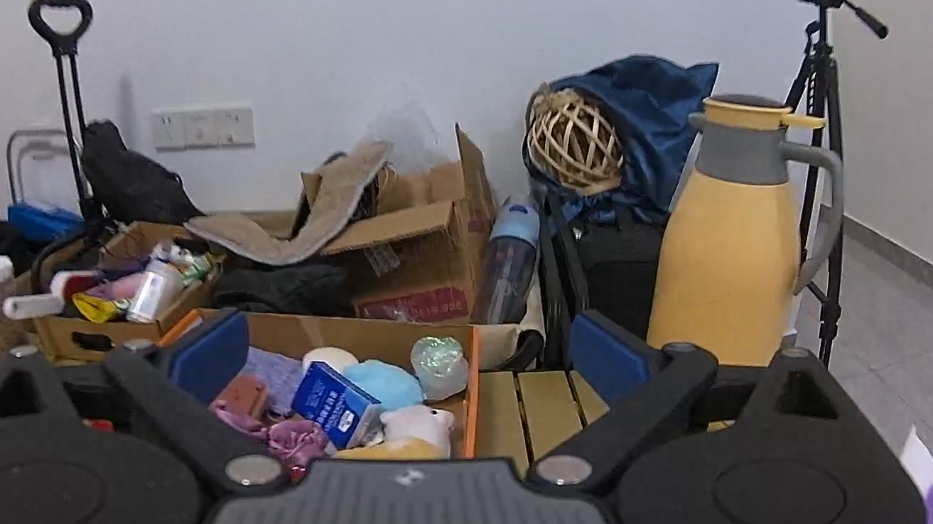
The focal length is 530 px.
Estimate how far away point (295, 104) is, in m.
1.073
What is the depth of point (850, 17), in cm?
158.1
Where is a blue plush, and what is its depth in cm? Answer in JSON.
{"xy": [396, 388], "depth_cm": 47.5}
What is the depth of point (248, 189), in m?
1.127
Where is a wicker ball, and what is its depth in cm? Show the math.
Location: (573, 144)
Edge pixels: (551, 177), (598, 107)
Span in pixels = √((598 - 551)² + (177 - 107)²) = 84 px
Actual span ≈ 15.1 cm
Distance from the camera = focal length · actual span / span in pixels = 530 · 15.1 / 84 = 95.3 cm
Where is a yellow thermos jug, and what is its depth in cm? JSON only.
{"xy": [727, 282], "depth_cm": 36.6}
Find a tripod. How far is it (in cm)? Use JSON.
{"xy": [818, 77], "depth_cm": 71.0}
